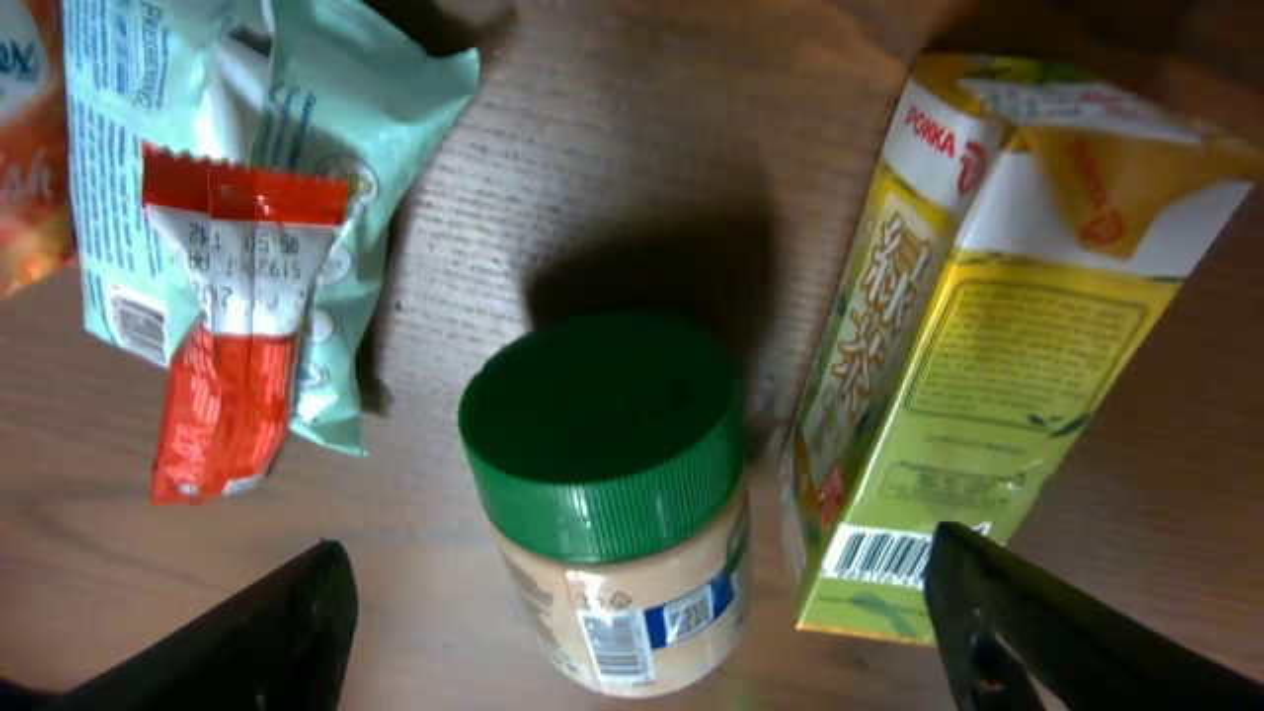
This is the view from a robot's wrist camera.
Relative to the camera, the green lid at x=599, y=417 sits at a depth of 13.9 cm.
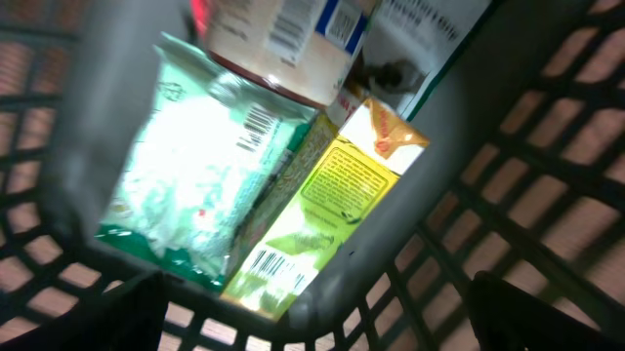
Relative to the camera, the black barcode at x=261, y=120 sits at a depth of 17.0 cm.
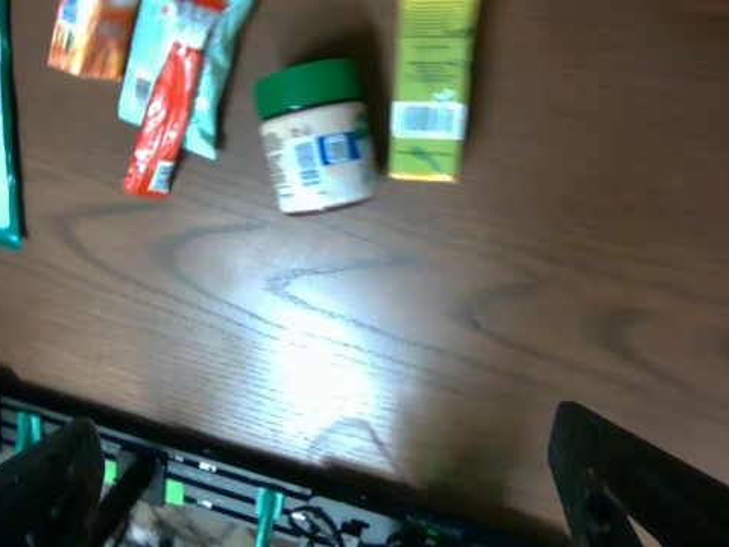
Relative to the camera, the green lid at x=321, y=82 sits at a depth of 27.5 cm.
